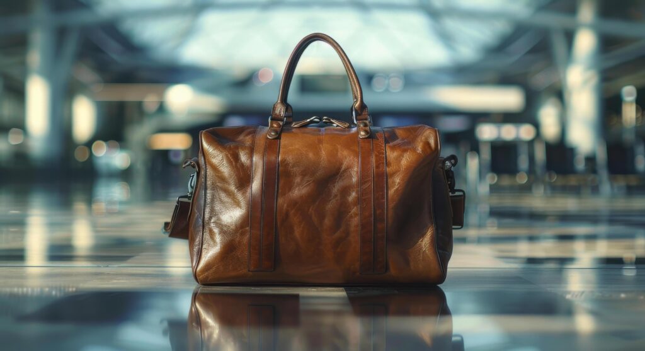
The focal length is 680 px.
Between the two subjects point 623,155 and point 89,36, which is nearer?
point 623,155

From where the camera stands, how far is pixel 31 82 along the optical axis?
2712 cm

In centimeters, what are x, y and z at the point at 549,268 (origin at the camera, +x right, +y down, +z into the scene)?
(93, 38, 278)

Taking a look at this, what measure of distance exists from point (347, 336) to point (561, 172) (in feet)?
54.4

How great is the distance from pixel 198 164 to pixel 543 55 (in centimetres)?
3981

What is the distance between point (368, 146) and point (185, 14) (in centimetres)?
3895

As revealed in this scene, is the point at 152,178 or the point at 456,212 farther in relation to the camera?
the point at 152,178

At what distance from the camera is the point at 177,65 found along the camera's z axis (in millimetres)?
40469

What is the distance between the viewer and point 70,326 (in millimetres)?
1614

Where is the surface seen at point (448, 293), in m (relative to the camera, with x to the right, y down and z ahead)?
(0.40, 0.37, 2.12)

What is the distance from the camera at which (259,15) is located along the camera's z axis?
4266 centimetres

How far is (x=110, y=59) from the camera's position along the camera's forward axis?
36.8 metres

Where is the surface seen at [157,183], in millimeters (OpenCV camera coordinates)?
(-4826, 240, 19812)

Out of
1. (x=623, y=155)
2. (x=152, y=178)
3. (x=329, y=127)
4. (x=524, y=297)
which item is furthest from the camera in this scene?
(x=152, y=178)

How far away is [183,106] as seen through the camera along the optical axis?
3406 centimetres

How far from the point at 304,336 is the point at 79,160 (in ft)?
111

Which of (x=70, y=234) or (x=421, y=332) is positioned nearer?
(x=421, y=332)

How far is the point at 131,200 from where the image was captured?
9.75m

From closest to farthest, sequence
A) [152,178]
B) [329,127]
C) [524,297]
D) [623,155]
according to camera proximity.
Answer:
1. [524,297]
2. [329,127]
3. [623,155]
4. [152,178]

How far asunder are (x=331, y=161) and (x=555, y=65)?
37.2m

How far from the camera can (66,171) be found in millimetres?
26297

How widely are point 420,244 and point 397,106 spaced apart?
113 feet

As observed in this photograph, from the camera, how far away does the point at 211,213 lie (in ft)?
7.13
